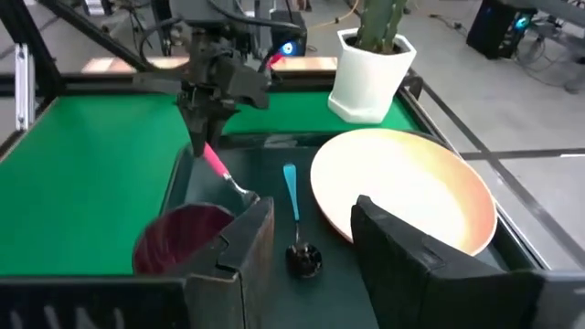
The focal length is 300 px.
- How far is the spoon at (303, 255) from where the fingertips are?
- 10.1 inches in a straight line.
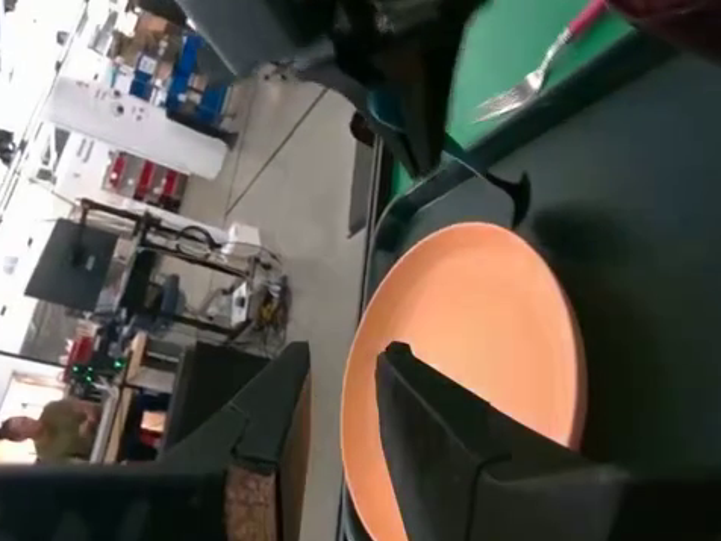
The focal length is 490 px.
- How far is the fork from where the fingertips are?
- 16.1 inches in a straight line.
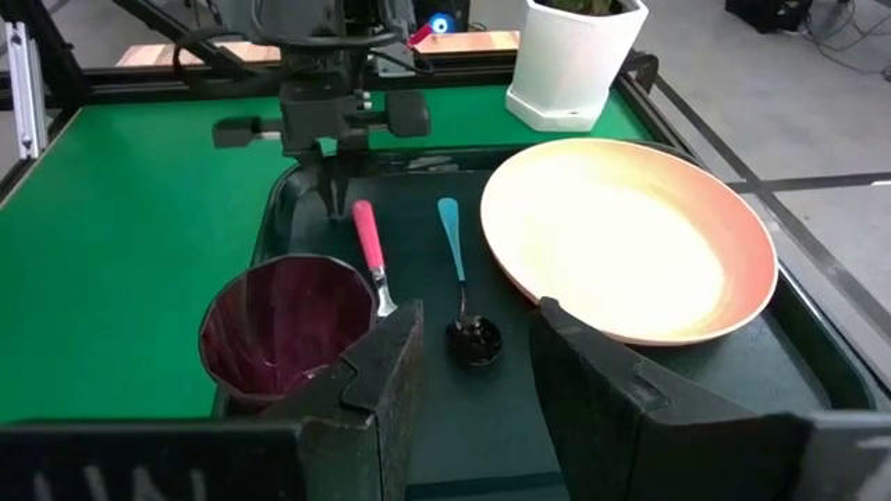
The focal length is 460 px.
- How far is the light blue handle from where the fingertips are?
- 13.8 inches in a straight line.
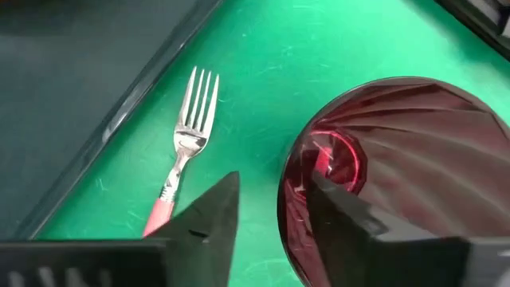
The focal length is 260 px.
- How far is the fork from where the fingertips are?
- 4.2 inches in a straight line.
